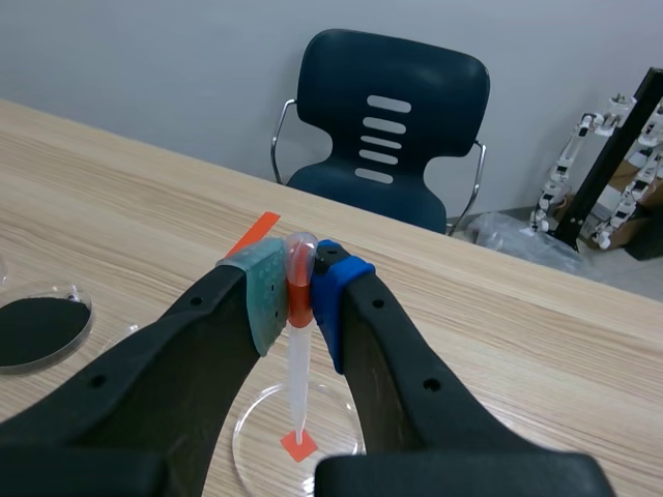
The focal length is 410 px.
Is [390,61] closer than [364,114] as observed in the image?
Yes

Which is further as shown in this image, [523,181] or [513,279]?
[523,181]

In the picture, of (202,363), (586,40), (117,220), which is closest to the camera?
(202,363)

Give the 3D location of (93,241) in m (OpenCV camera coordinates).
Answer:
(-0.252, -0.005, 0.414)

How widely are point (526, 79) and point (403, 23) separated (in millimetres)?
507

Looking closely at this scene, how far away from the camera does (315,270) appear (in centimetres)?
10.7

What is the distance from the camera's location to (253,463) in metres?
0.276

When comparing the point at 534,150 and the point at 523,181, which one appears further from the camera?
the point at 523,181

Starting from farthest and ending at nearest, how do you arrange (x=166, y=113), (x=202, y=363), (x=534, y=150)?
(x=534, y=150), (x=166, y=113), (x=202, y=363)

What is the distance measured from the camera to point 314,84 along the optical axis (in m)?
0.955

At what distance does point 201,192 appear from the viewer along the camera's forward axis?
1.649 feet

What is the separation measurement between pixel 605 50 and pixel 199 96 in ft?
4.157

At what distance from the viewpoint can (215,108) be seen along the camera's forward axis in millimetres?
1032

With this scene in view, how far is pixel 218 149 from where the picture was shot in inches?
43.79

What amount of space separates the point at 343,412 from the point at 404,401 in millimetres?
271

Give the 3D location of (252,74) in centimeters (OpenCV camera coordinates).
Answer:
(-21.2, -42.7, 99.8)

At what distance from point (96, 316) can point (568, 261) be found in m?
1.521

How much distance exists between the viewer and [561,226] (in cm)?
162.7

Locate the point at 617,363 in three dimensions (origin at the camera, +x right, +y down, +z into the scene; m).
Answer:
(0.267, 0.112, 0.382)

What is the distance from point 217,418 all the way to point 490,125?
1.491 m

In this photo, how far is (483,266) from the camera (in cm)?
46.3

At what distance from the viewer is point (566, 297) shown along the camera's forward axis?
441 millimetres

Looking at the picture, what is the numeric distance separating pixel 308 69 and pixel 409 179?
0.384m
